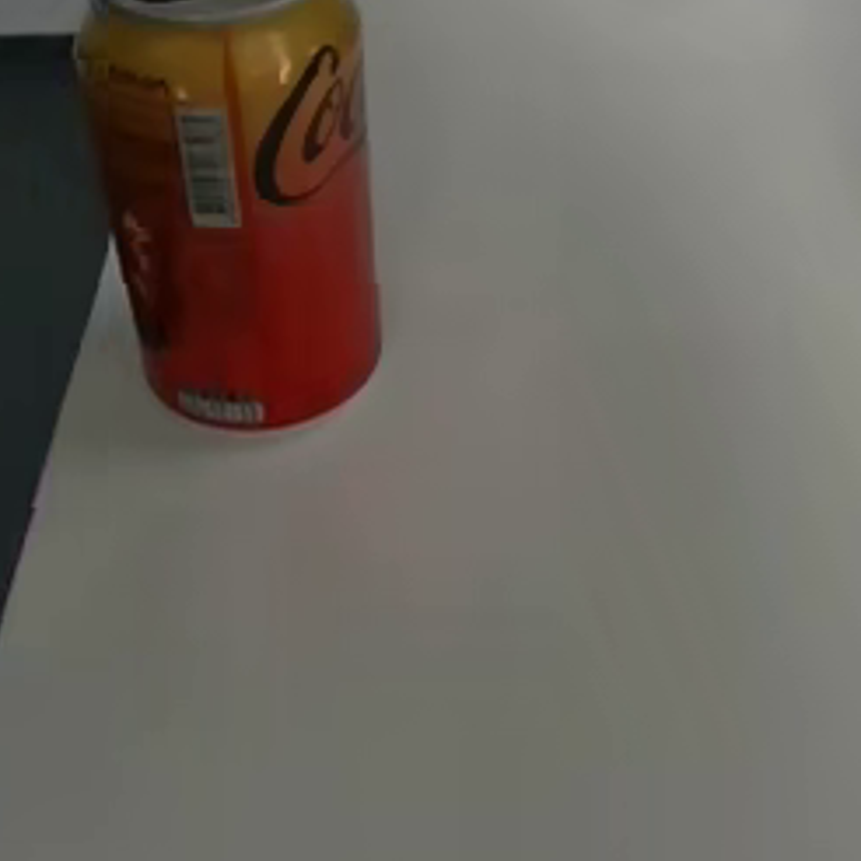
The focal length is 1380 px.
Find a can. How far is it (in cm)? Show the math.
Position in the image: (229, 99)
Endpoints: (109, 200), (366, 145)
Size in pixels = sqrt((366 - 109)^2 + (200 - 145)^2) = 263 px
Actual size ≈ 6.1 cm
Distance = focal length * actual size / size in pixels = 1380 * 6.1 / 263 = 32.0 cm
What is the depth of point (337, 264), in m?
0.335
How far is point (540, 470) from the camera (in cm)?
35.0
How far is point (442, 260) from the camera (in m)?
0.416
